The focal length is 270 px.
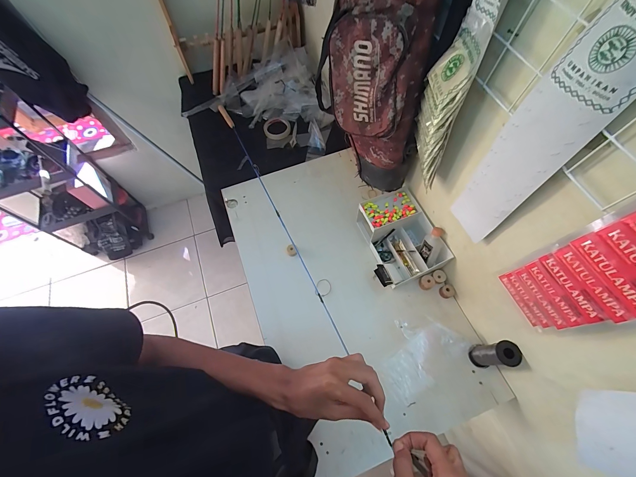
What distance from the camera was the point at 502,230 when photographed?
484 mm

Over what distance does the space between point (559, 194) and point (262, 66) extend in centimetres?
100.6

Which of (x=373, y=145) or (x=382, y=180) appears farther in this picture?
(x=382, y=180)

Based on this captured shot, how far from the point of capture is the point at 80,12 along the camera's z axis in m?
0.77

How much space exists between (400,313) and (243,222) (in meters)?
0.53

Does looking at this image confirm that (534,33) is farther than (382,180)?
No

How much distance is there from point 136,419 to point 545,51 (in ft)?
1.96

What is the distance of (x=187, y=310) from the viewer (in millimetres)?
1361

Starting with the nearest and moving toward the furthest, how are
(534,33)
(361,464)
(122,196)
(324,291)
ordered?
(534,33), (361,464), (324,291), (122,196)

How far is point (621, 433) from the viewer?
1.092ft

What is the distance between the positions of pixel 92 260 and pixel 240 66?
142.0 centimetres

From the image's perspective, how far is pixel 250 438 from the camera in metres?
0.33

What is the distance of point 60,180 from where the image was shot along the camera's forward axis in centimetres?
105.4

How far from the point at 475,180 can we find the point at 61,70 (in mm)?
1262

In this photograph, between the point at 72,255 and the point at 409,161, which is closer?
the point at 409,161

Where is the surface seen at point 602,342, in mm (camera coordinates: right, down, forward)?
(405, 148, 383)

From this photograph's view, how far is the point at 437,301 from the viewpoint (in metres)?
0.70

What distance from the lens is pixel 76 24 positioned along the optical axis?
80.7 cm

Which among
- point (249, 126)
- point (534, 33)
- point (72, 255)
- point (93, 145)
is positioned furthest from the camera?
point (72, 255)

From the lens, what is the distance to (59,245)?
1569mm

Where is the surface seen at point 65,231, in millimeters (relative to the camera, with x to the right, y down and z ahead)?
(-1245, -36, 1321)

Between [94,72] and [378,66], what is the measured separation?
40.52 inches

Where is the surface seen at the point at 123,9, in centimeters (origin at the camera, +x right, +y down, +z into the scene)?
(-53.4, -62.9, 73.6)
